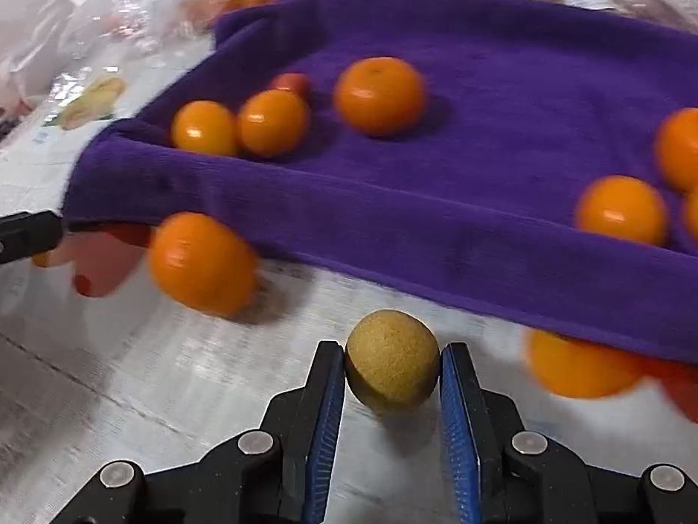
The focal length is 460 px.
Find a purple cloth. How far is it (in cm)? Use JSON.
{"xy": [546, 100], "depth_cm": 23.2}
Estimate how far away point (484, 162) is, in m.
0.201
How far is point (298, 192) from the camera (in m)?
0.152
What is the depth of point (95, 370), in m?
0.146
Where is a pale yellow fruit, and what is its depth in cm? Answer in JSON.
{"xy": [393, 356], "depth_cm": 11.2}
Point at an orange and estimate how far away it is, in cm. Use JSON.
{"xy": [199, 261], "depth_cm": 14.0}
